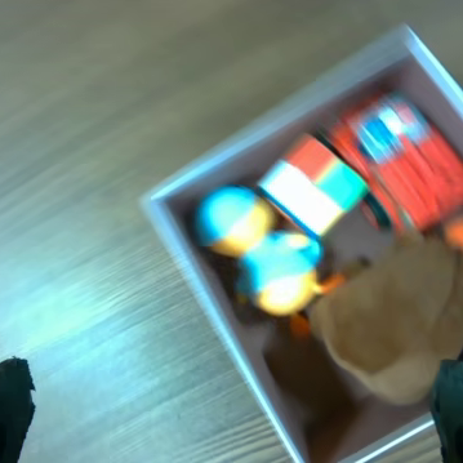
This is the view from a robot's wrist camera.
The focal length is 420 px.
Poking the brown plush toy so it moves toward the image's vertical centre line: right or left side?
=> Right
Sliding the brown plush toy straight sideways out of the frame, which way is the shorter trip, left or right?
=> Right
